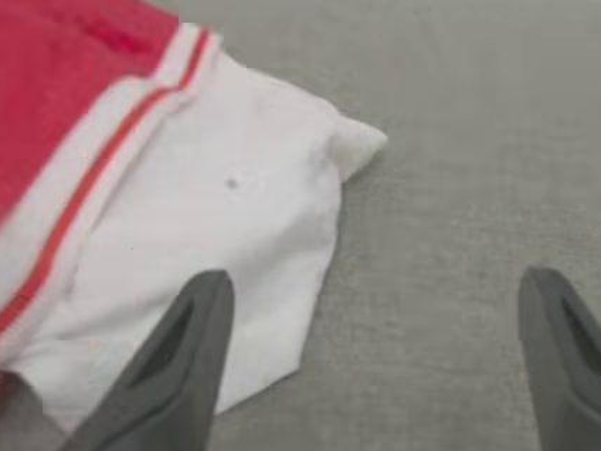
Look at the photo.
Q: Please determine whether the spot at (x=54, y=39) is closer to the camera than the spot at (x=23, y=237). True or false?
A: False.
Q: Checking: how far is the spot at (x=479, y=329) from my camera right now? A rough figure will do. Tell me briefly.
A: Depth: 20 cm.
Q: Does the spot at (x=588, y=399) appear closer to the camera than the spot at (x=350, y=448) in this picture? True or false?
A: True.
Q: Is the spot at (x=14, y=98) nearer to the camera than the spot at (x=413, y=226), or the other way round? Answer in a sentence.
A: The spot at (x=14, y=98) is closer.
